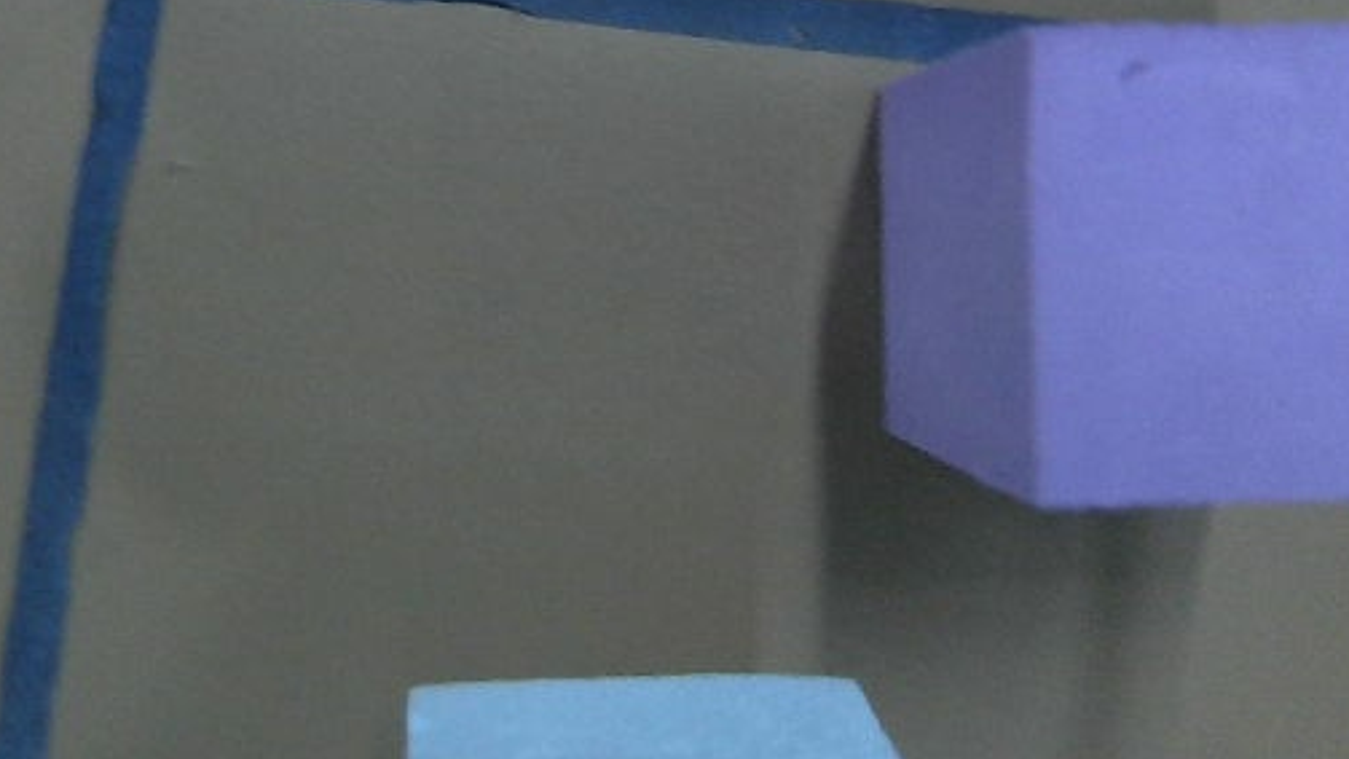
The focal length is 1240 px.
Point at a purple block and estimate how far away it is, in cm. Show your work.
Location: (1130, 210)
Edge pixels: (1130, 25), (1130, 505)
Size in the image = 505 − 25 = 480 px
Actual size ≈ 6.0 cm
Distance from the camera = focal length × actual size / size in the image = 1240 × 6.0 / 480 = 15.5 cm
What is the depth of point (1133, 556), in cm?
21.4
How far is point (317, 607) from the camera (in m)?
0.210
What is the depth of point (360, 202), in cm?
21.1
